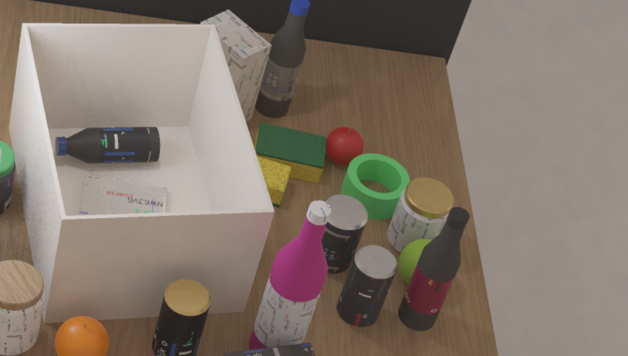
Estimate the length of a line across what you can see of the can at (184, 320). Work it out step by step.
True span ≈ 6.3 cm
Edge pixels: (159, 314), (203, 325)
Span in pixels = √((203 - 159)² + (325 - 314)²) = 45 px
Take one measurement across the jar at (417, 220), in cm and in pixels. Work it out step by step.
True span ≈ 11.5 cm
Edge pixels: (405, 246), (436, 180)
Span in pixels = √((436 - 405)² + (246 - 180)²) = 73 px
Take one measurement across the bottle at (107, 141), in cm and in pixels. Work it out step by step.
True span ≈ 5.5 cm
Edge pixels: (107, 128), (107, 163)
Span in pixels = 163 - 128 = 35 px
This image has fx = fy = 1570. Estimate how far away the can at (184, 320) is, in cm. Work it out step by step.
Depth = focal length · true span / span in pixels = 1570 · 6.3 / 45 = 219.8 cm
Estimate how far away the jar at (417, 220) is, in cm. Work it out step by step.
Depth = focal length · true span / span in pixels = 1570 · 11.5 / 73 = 247.3 cm
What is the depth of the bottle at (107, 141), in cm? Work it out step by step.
Depth = focal length · true span / span in pixels = 1570 · 5.5 / 35 = 246.7 cm
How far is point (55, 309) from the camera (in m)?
2.24
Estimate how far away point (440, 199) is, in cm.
246.3
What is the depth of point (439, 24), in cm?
284.5
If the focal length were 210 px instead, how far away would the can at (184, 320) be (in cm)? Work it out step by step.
Depth = focal length · true span / span in pixels = 210 · 6.3 / 45 = 29.4 cm
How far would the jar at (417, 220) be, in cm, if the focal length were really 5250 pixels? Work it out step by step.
Depth = focal length · true span / span in pixels = 5250 · 11.5 / 73 = 827.1 cm
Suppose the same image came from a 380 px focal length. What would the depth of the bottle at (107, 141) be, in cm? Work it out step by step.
Depth = focal length · true span / span in pixels = 380 · 5.5 / 35 = 59.7 cm
